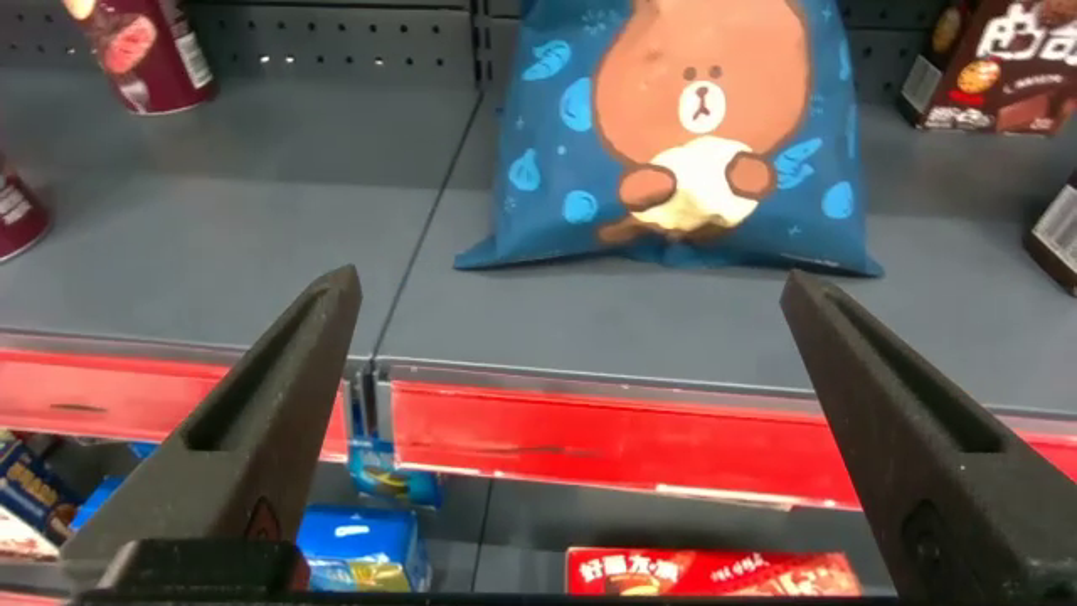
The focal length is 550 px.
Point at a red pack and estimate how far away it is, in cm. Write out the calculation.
Position in the image: (707, 574)
Edges: (566, 571), (854, 571)
Apparent size = 854 − 566 = 288 px
Real size ≈ 23.9 cm
Distance = focal length × real size ÷ apparent size = 550 × 23.9 ÷ 288 = 45.6 cm
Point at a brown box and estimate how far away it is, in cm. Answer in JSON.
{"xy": [992, 59], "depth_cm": 34.6}
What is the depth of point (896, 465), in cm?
8.5
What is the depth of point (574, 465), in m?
0.23
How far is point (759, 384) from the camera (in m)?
0.23
